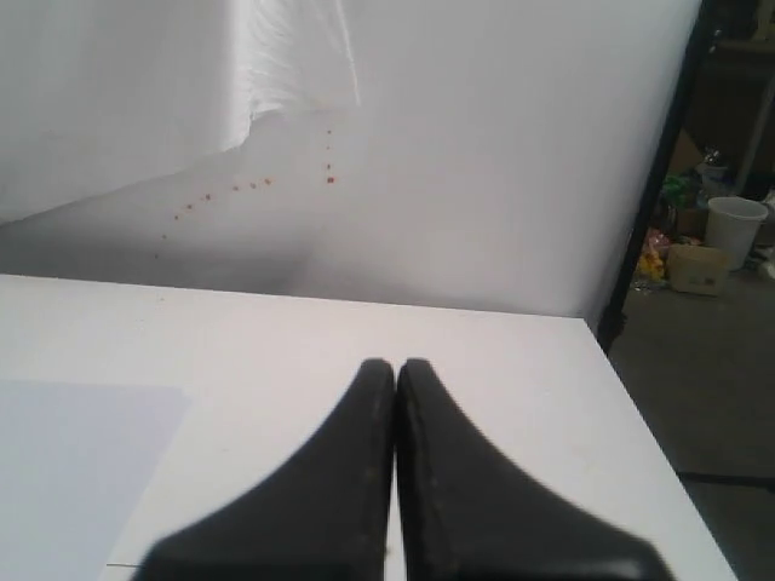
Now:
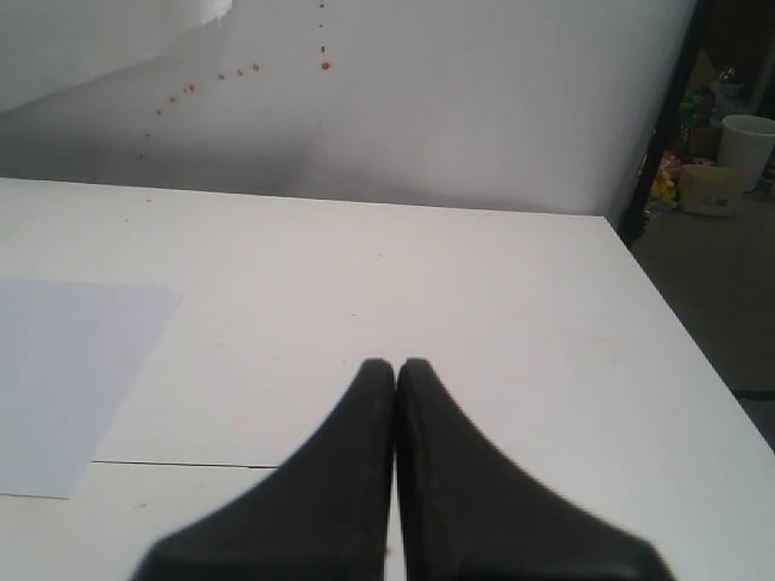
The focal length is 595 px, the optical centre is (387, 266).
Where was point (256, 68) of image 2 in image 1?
[267, 182]
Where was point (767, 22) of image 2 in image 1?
[748, 109]
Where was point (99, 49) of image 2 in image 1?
[127, 162]
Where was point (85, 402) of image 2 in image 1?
[104, 508]
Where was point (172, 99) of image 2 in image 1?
[189, 207]
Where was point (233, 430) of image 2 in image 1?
hidden
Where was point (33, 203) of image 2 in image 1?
[57, 304]
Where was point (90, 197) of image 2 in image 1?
[110, 297]
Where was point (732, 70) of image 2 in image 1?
[717, 153]
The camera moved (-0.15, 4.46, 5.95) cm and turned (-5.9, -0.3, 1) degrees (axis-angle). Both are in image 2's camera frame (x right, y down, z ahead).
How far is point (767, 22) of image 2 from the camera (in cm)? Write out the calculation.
In image 1: (748, 109)
Lens distortion: small
With the camera's turn undone = (748, 109) rotated by (5.9, 0.3, -1) degrees = (761, 34)
Parallax in y = 34 - 22 = 12 px
Pixels from centre = 34 - 266 = -232 px
Depth = (focal length × move down - pixels from centre × move ahead) / parallax = (595 × 4.46 - (-232) × 5.95) / 12 = (2653.7 - (-1380.4)) / 12 = 4034.1 / 12 = 336.2 cm
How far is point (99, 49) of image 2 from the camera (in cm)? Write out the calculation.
In image 1: (127, 162)
Lens distortion: small
With the camera's turn undone = (127, 162) rotated by (5.9, 0.3, -1) degrees = (122, 102)
Parallax in y = 102 - 49 = 53 px
Pixels from centre = 102 - 266 = -164 px
Depth = (focal length × move down - pixels from centre × move ahead) / parallax = (595 × 4.46 - (-164) × 5.95) / 53 = (2653.7 - (-975.8)) / 53 = 3629.5 / 53 = 68.5 cm
